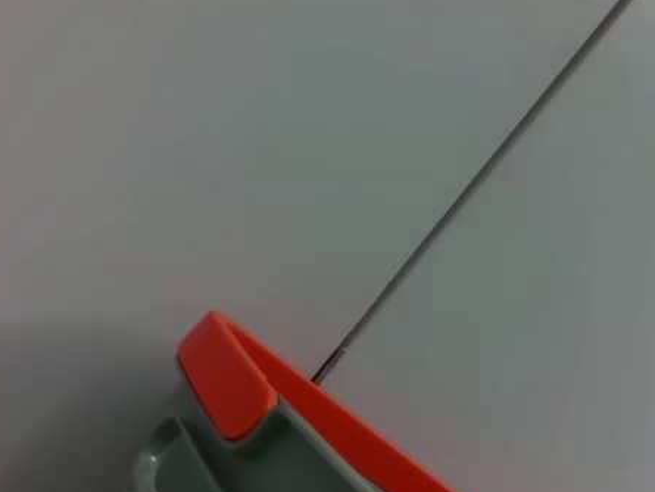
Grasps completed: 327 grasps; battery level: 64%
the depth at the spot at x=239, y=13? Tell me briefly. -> Estimated at 429 mm.
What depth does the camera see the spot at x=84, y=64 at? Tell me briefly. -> I'd estimate 404 mm.
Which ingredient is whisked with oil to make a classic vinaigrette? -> Vinegar
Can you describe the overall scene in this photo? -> A smooth, pale grey surface fills most of the view, crossed by a thin dark line running diagonally. At the bottom is part of a dark grey object with bright red-orange edging.
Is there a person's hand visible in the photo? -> No, there is no hand in view.
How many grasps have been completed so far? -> 327 grasps have been completed.
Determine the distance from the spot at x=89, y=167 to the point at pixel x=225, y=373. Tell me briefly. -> Straight line: 141 mm.
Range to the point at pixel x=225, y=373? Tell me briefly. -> 329 mm.
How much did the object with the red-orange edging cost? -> Can't tell from the photo.
